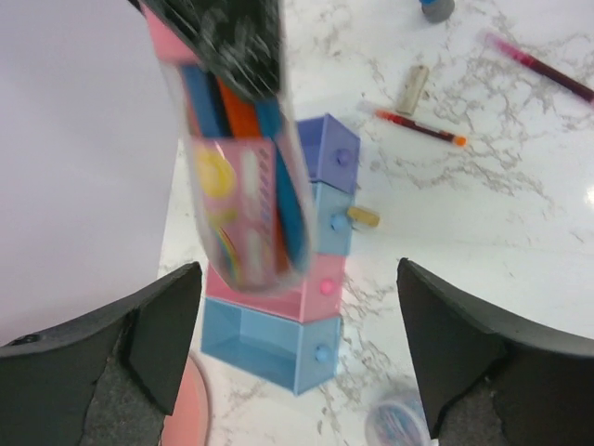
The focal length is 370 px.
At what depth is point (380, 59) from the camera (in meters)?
0.45

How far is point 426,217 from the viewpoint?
1.284 feet

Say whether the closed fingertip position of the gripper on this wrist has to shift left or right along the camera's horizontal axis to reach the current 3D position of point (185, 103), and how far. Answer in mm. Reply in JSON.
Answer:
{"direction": "left", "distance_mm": 37}

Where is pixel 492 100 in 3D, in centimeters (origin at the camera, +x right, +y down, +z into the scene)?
(19.3, -12.5, 36.6)

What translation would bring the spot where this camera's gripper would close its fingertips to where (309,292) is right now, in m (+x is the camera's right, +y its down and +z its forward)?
(0.009, 0.054, 0.239)

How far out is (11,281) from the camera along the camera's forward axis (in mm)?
505

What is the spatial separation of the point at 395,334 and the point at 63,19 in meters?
0.63

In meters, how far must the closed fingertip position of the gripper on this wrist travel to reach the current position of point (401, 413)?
0.27

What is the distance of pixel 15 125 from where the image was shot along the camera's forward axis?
49.3 cm

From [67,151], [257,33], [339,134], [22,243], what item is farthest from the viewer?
[67,151]

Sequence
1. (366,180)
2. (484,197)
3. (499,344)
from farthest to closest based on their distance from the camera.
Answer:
(366,180) → (484,197) → (499,344)

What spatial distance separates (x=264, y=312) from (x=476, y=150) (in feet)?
0.94

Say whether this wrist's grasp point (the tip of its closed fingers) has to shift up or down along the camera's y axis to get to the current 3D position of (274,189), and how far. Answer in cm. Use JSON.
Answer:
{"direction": "up", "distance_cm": 3.1}

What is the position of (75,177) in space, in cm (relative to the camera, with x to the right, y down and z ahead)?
(-35.1, -7.3, 55.9)

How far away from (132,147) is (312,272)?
0.43 meters

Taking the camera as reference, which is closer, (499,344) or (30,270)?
(499,344)

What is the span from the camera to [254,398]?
1.650 feet

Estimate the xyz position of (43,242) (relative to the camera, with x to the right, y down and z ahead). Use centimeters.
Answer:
(-38.2, 2.7, 53.1)

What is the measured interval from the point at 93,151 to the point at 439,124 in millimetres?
516

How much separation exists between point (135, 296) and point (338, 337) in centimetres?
36.0

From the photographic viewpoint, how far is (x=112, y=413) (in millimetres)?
79

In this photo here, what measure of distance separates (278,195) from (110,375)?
74 mm

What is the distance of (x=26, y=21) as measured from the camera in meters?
0.49

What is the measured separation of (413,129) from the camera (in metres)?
0.41

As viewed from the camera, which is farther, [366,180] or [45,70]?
[45,70]

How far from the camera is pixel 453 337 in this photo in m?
0.09

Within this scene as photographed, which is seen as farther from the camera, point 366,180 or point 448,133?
point 366,180
